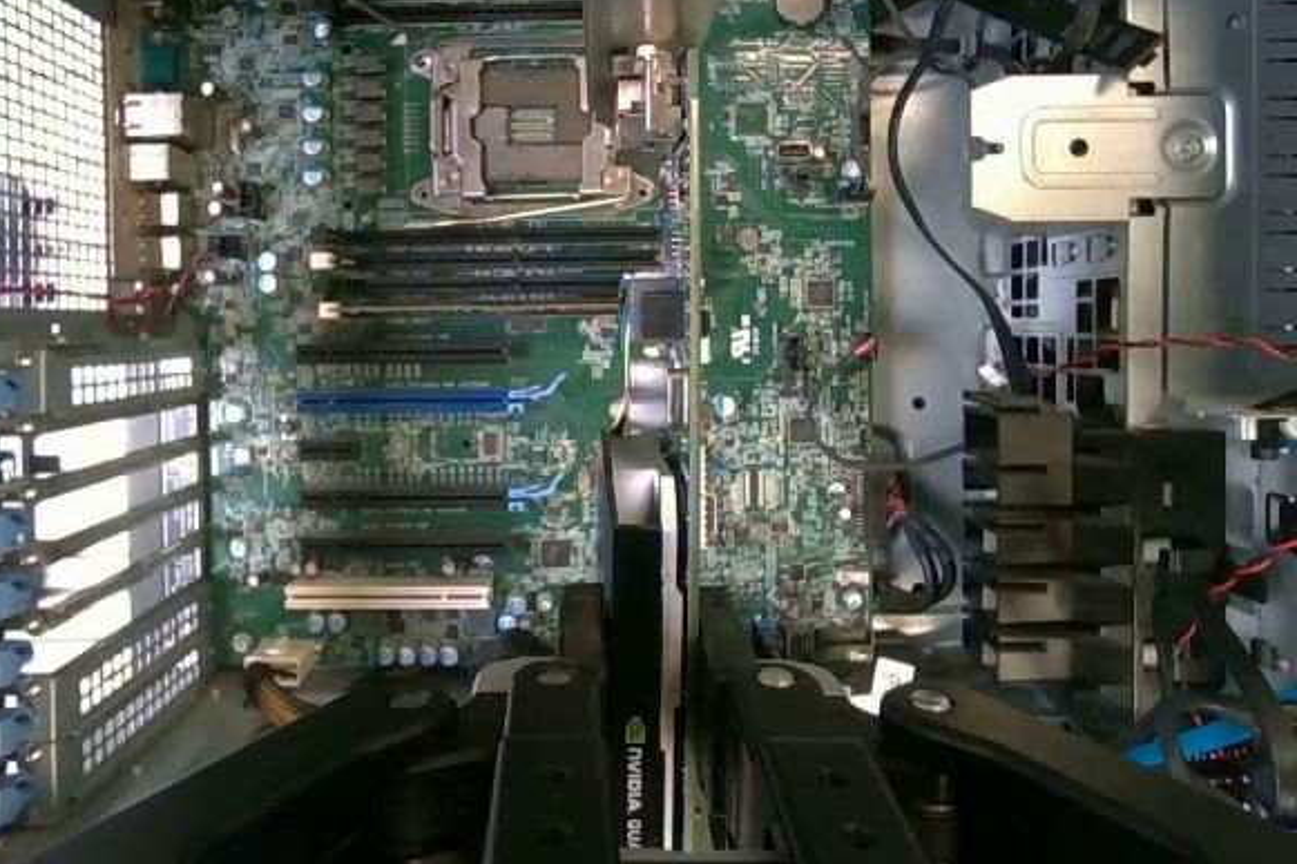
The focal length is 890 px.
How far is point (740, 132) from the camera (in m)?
0.371
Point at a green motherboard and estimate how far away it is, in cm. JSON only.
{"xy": [436, 465], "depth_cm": 37.6}
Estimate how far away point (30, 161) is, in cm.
29.2
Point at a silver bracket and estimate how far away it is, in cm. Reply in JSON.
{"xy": [1070, 148], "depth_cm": 29.1}
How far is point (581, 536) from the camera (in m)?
0.377
